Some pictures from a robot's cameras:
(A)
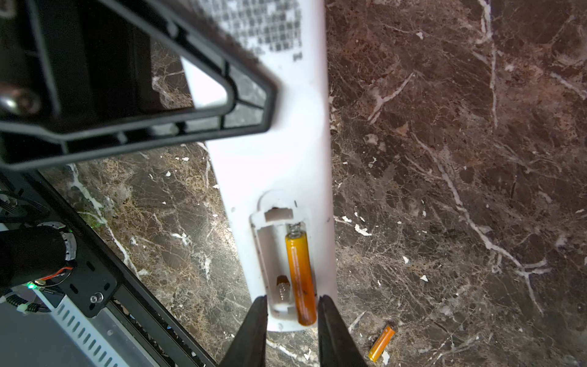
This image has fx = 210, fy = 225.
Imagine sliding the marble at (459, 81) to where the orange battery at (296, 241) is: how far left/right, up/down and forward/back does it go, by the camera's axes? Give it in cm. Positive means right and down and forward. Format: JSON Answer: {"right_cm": -18.7, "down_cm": 13.7, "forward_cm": -13.8}
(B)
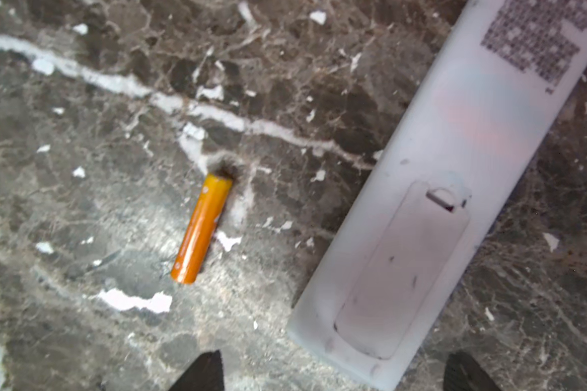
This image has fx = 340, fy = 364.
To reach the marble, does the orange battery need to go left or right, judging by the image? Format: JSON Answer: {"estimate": "left"}
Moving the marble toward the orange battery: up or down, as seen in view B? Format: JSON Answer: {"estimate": "down"}
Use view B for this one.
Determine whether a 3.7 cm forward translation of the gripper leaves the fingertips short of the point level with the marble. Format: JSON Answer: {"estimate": true}
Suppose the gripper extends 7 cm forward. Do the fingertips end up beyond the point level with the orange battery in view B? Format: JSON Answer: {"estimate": true}
